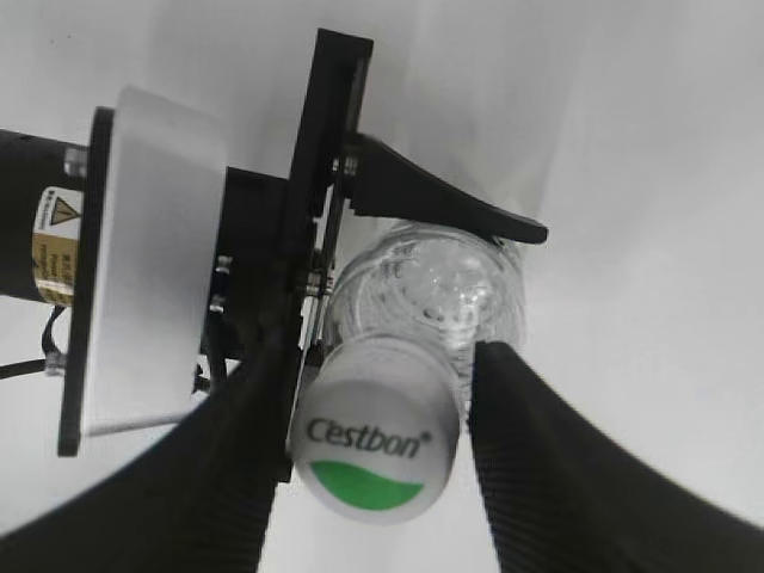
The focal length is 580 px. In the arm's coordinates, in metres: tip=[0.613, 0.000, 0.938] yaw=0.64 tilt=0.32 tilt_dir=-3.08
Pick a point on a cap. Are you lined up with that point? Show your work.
Cap: at (374, 448)
Where the gripper would land: (379, 387)
Offset right in the picture ~ 0.003 m
Offset up in the picture ~ -0.005 m
Picture right, in the arm's axes = (cos(yaw), sin(yaw)) = (cos(0.64), sin(0.64)) = (0.802, 0.597)
Picture up, in the arm's axes = (-sin(yaw), cos(yaw)) = (-0.597, 0.802)
Move = offset right * picture right + offset up * picture up = 0.003 * (0.802, 0.597) + (-0.005) * (-0.597, 0.802) = (0.005, -0.002) m
New position = tip + move = (0.613, 0.000) + (0.005, -0.002) = (0.618, -0.002) m
Distance to move = sqrt(0.005**2 + (-0.002)**2) = 0.005 m
Lined up (within 0.02 m)? 0.005 < 0.02, so yes
